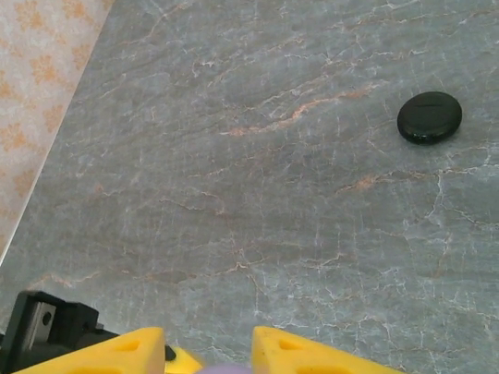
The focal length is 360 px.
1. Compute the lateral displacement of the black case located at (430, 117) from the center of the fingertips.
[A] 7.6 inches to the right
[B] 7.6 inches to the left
A
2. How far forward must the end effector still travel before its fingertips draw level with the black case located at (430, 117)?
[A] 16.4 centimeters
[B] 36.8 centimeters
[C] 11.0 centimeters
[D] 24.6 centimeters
D
